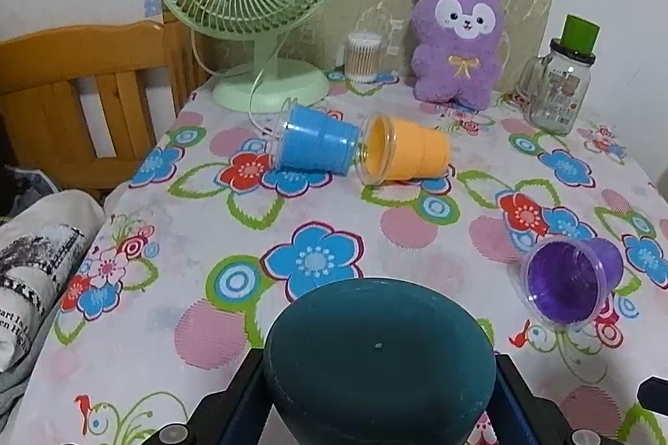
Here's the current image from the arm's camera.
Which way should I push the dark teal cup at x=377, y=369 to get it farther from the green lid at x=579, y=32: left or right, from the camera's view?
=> left
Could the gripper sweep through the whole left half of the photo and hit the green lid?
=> no
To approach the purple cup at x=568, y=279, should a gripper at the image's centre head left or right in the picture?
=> right
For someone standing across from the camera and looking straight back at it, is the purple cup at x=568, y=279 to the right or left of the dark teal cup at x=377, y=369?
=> left
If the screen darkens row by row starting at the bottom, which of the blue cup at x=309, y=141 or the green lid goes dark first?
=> the blue cup
